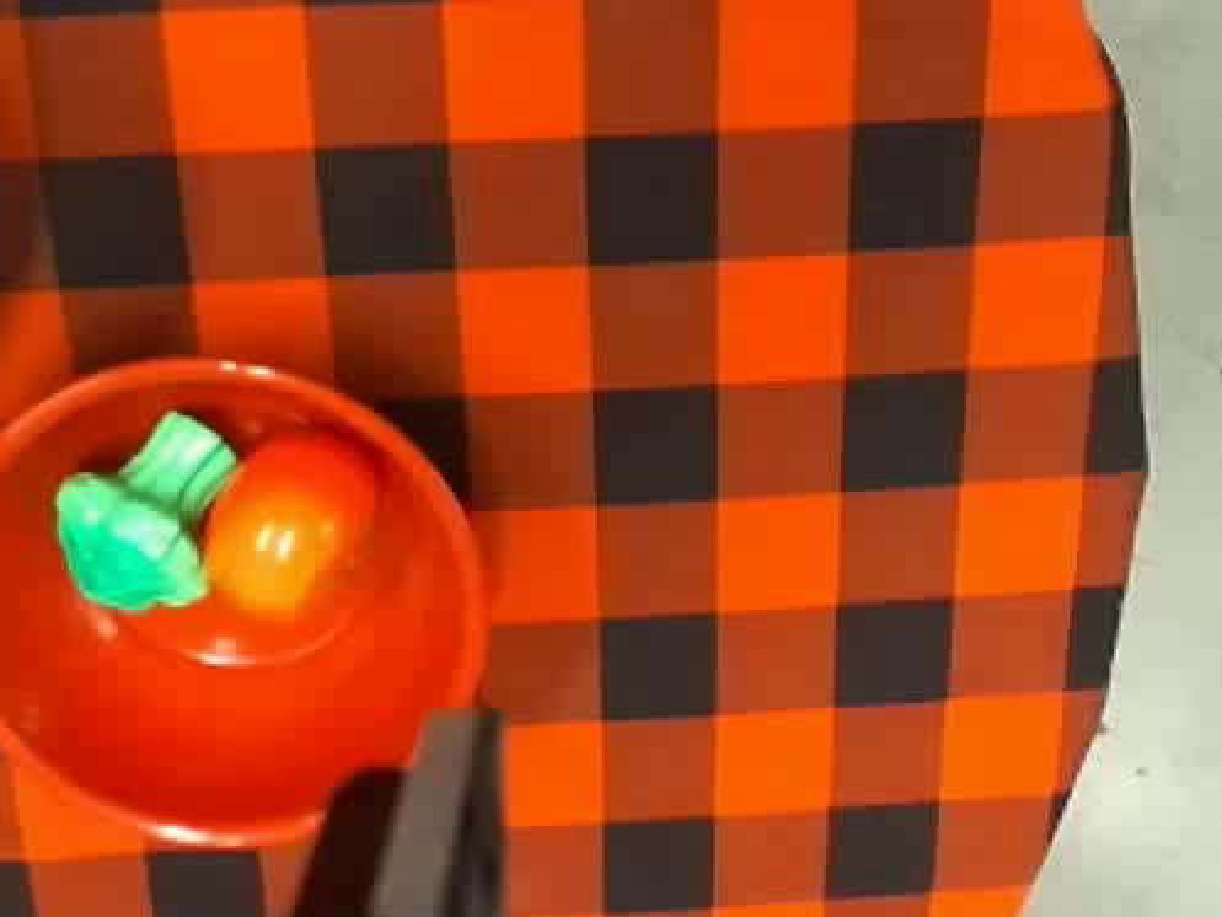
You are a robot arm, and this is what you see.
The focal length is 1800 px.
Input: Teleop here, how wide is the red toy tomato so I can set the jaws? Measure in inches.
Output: 1.7 in
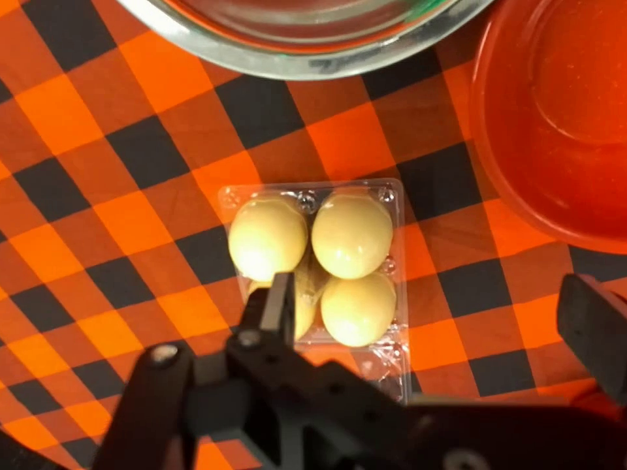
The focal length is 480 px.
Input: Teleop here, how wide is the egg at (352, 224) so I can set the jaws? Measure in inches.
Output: 1.7 in
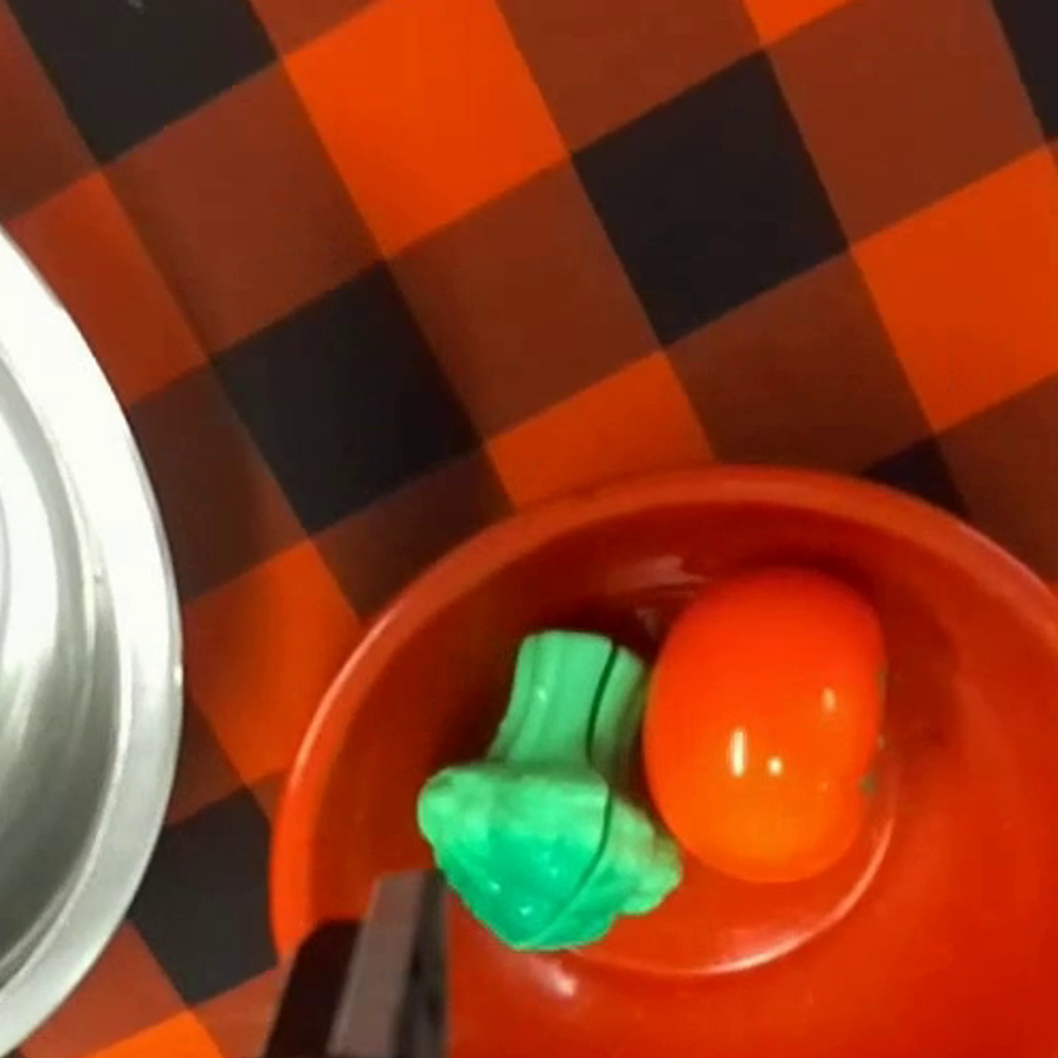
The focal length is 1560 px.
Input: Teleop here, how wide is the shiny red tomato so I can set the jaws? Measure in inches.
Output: 1.7 in
